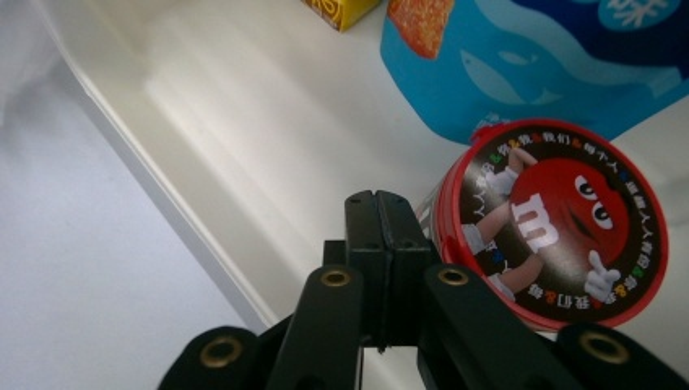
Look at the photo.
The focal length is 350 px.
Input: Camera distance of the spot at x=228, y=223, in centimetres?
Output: About 17.4 centimetres
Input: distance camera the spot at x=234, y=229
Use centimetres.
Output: About 17.3 centimetres
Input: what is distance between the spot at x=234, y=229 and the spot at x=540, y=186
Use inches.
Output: About 5.2 inches
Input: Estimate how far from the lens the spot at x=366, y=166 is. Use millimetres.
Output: About 188 millimetres
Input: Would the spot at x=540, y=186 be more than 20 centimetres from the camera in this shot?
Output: Nope
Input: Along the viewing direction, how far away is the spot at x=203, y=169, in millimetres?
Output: About 181 millimetres
